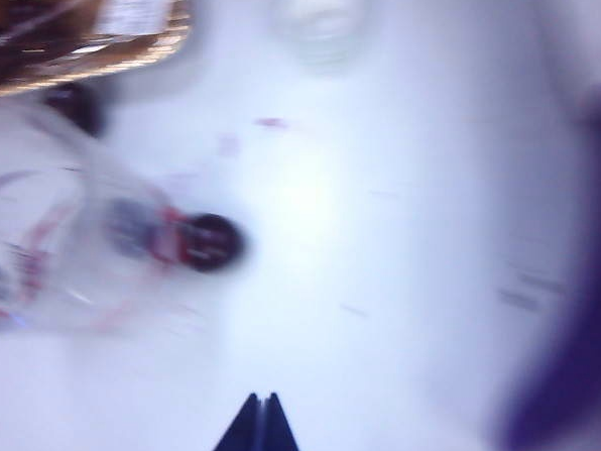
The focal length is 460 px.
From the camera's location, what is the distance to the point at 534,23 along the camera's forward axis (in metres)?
0.227

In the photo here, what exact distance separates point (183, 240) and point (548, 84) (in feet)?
0.614

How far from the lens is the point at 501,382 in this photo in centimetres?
18.8

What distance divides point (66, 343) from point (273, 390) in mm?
106

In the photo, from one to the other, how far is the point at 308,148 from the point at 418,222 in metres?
0.066

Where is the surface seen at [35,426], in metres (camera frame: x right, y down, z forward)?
(-0.125, 0.094, 0.219)

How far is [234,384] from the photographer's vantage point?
207mm

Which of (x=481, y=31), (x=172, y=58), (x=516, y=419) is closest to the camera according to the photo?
(x=516, y=419)

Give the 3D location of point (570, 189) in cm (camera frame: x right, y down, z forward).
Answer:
(12.0, -1.6, 20.3)

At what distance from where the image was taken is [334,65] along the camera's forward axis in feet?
0.788

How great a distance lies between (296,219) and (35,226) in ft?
0.460

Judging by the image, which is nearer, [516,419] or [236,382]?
[516,419]

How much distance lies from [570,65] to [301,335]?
18.1cm

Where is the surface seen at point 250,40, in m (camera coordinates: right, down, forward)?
(-0.028, -0.102, 0.253)

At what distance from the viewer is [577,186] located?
0.666ft

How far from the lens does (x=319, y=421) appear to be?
7.74 inches

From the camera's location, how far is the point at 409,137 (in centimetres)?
22.3

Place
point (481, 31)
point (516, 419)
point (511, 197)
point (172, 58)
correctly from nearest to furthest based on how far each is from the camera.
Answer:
1. point (516, 419)
2. point (511, 197)
3. point (481, 31)
4. point (172, 58)

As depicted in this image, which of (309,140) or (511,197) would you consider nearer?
(511,197)

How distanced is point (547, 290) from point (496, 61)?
11.3 cm

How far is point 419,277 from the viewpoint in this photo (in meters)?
0.204

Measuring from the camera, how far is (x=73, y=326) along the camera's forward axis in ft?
0.748
